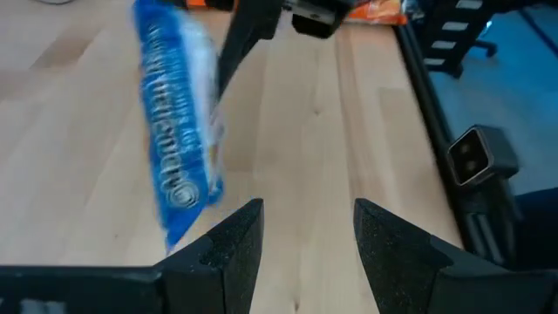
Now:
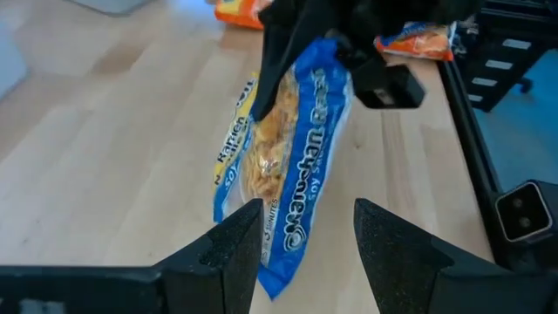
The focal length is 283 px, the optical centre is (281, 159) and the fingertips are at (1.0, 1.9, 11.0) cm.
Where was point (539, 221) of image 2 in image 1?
[482, 162]
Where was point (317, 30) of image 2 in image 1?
out of view
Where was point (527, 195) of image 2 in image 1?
[472, 140]
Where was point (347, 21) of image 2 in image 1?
out of view
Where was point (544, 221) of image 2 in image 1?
[486, 162]
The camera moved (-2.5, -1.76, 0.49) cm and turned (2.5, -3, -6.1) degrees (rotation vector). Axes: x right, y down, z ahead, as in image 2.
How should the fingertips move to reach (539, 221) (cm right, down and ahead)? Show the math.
Match in image 1: (482, 162)
Lens distortion: small
With the camera's turn undone = (482, 162) rotated by (-2.5, 3, 6.1) degrees = (504, 198)
Shift in x = 504 - 539 = -35 px
Pixels from centre = 504 - 281 = 223 px
Depth = (focal length * move right - pixels from centre * move ahead) / shift = (283 * (-2.5) - 223 * 0.49) / (-35) = (-707.5 - 109.27) / (-35) = -816.77 / (-35) = 23.3 cm
Right of the camera: about 21.5 cm
Down from the camera: about 5.1 cm
From the fingertips = (right, down, depth) - fingertips = (21.5, 5.1, 23.3) - (1.0, 1.9, 11.0) = (20.5, 3.2, 12.3) cm
Between the fingers? no
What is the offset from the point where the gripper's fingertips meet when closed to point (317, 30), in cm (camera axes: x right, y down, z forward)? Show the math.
Match in image 1: out of view, so can't triangulate
Depth by eye: about 17.6 cm
Right of the camera = (x - centre x) * depth / focal length = (317 - 281) * 17.6 / 283 = 2.2 cm
Down from the camera = (y - centre y) * depth / focal length = (30 - 159) * 17.6 / 283 = -8.0 cm
From the fingertips = (right, down, depth) - fingertips = (2.2, -8.0, 17.6) - (1.0, 1.9, 11.0) = (1.2, -9.9, 6.6) cm
Between the fingers? no
